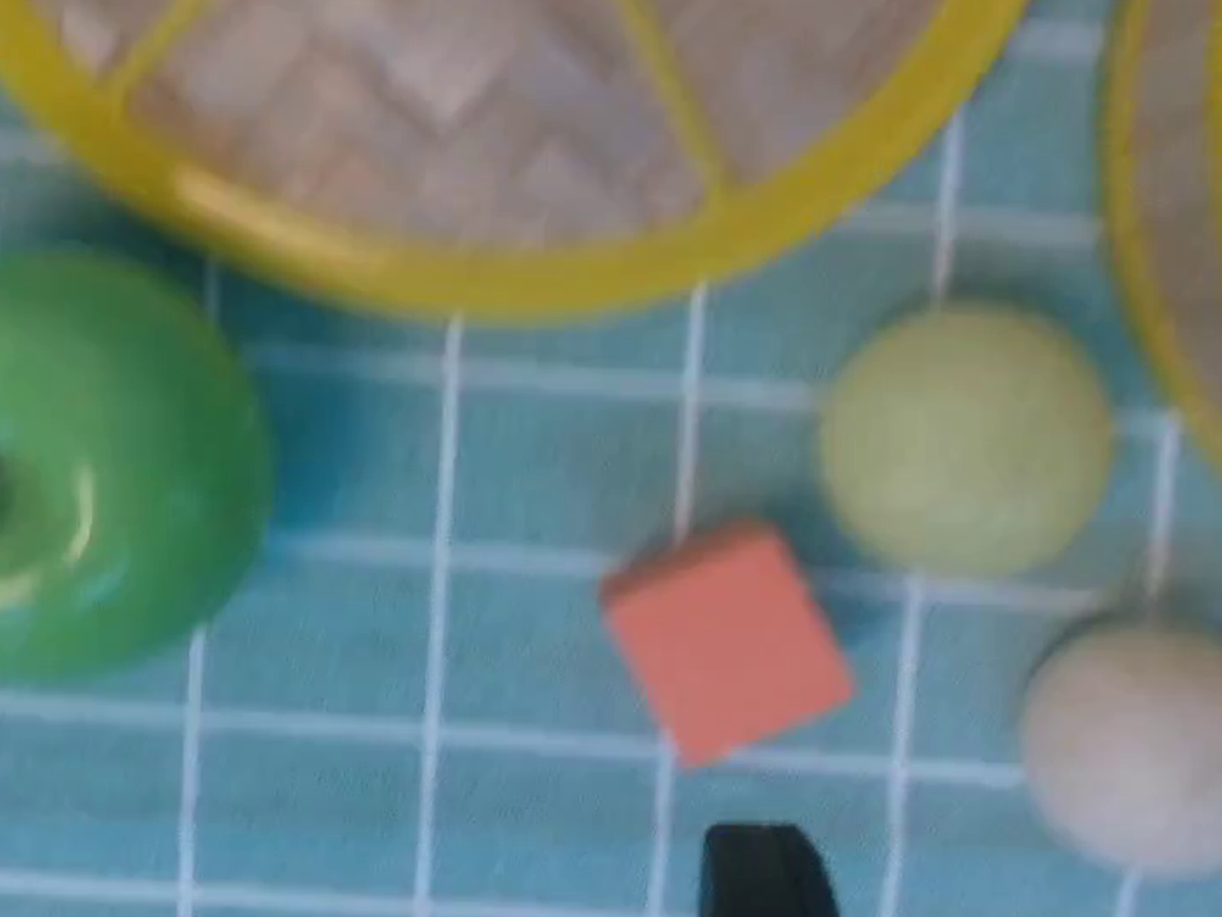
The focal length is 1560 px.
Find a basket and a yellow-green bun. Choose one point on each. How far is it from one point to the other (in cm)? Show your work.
Basket: pixel (497, 112), depth: about 27.9 cm
Yellow-green bun: pixel (967, 407), depth: about 27.4 cm
Gap in the image plane: about 9.8 cm
Depth gap = 27.9 - 27.4 = 0.5 cm
Total distance = sqrt(gap in the image plane^2 + depth gap^2) = sqrt(9.8^2 + 0.5^2) = 9.8 cm
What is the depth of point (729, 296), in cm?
30.6
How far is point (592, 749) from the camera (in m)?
0.316
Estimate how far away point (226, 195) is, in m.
0.285
